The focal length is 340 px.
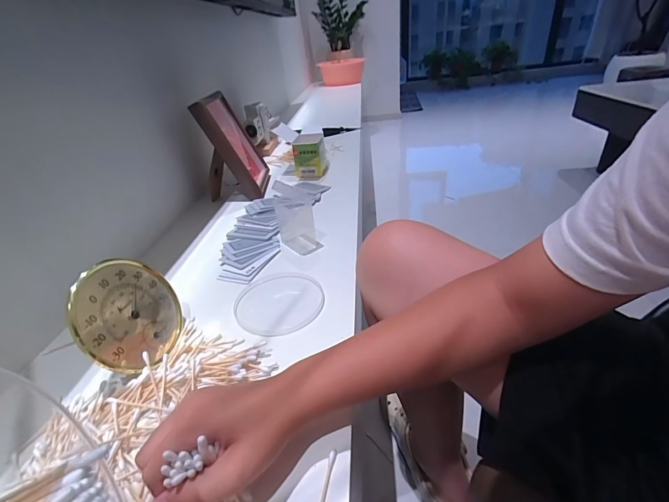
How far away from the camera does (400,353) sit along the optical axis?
0.901 ft

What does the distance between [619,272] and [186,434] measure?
0.980 feet

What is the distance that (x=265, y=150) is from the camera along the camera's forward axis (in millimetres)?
1011

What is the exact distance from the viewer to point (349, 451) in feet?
0.926

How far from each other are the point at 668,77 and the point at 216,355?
281.5 centimetres

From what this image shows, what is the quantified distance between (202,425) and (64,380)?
0.295 metres

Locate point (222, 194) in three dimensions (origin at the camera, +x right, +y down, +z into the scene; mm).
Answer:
(-262, -133, 792)

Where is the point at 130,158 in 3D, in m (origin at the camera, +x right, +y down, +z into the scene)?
(-0.662, -0.300, 1.100)

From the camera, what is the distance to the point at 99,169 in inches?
43.81

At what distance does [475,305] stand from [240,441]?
0.671ft

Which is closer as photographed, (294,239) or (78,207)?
(294,239)

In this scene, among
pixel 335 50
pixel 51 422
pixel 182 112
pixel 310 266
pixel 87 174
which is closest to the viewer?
pixel 51 422

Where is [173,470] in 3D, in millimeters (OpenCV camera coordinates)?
(-102, 139, 214)

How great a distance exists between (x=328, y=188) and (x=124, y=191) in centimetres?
83.9

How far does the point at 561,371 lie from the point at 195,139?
709 mm

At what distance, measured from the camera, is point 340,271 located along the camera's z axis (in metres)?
0.498

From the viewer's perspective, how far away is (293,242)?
0.576 metres

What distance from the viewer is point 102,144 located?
1.050m

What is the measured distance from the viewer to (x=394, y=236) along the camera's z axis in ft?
1.320

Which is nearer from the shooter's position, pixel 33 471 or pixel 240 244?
pixel 33 471

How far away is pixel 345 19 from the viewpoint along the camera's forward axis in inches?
92.93

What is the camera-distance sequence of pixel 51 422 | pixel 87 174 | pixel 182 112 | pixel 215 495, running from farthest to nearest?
pixel 87 174
pixel 182 112
pixel 51 422
pixel 215 495

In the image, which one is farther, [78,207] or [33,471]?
[78,207]
